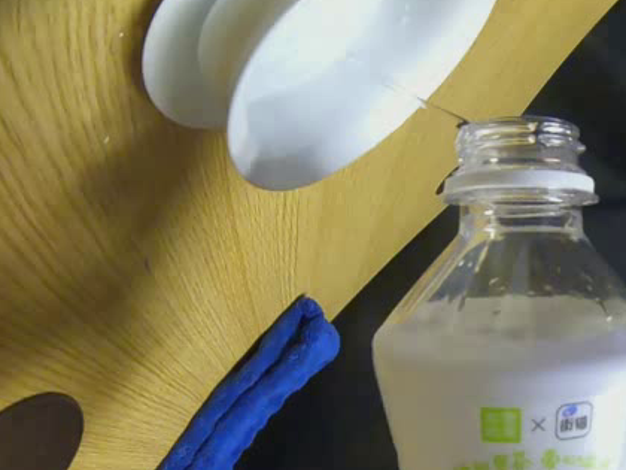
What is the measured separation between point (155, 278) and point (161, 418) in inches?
7.08

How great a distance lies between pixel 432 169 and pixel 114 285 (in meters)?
0.39

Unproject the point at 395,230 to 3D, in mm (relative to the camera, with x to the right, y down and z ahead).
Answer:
(97, -5, 562)

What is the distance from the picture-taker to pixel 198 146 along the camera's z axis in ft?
0.55

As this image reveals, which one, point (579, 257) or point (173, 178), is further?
point (173, 178)

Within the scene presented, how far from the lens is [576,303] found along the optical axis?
70 millimetres

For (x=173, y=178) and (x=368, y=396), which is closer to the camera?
(x=173, y=178)

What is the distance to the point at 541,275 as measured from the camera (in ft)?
0.25

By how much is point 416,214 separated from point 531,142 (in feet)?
1.67

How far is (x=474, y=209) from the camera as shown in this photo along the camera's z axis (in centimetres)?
9.1

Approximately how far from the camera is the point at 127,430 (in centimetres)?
27.6

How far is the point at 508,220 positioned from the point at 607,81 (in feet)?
2.71

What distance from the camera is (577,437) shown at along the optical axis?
0.198 feet

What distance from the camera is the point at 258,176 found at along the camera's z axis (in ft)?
0.34

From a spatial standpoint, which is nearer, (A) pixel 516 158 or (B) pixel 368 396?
(A) pixel 516 158

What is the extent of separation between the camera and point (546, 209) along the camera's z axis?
8.3cm

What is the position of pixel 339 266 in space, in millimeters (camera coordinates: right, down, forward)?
(26, 35, 478)
